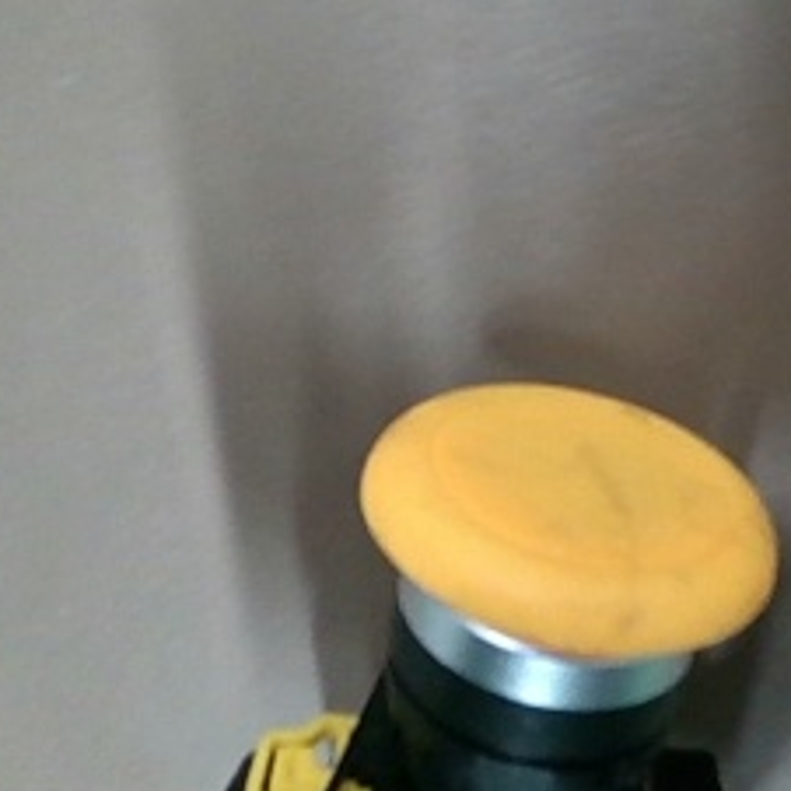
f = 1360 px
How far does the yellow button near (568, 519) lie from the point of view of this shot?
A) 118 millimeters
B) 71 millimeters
A)
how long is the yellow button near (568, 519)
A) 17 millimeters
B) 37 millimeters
B)
